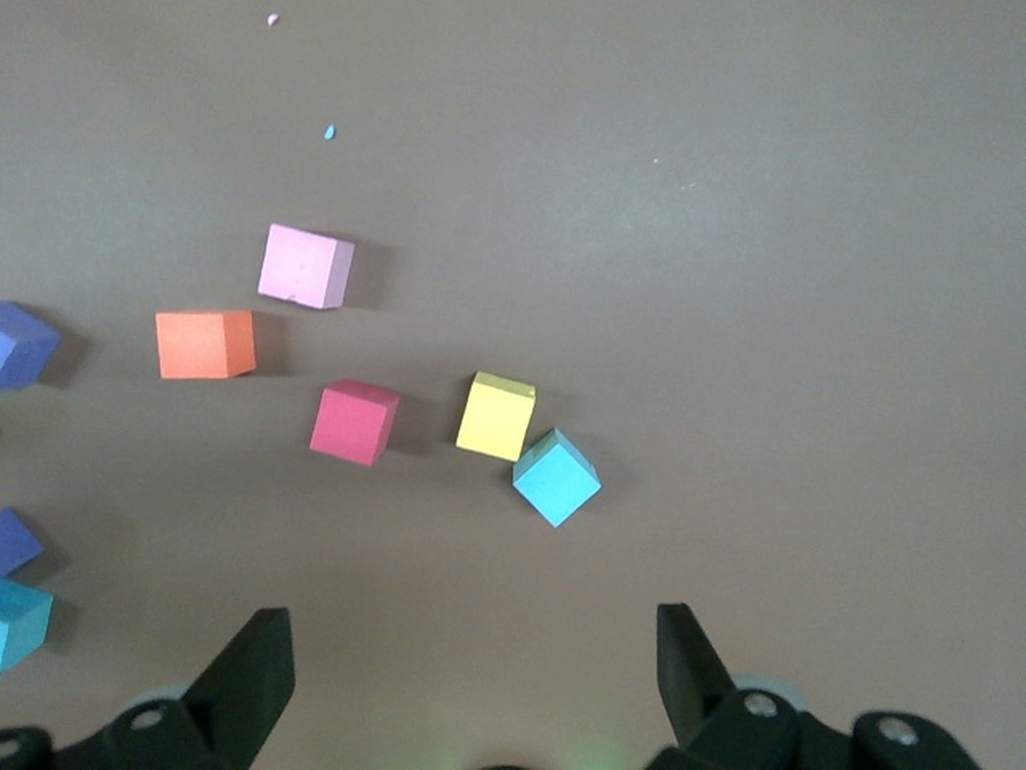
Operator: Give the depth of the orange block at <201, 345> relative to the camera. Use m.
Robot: 0.555 m
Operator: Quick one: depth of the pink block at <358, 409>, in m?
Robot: 0.564 m
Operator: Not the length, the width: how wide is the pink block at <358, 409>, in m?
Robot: 0.067 m
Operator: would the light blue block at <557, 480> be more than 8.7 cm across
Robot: No
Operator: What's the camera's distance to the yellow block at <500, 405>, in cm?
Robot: 56.0 cm
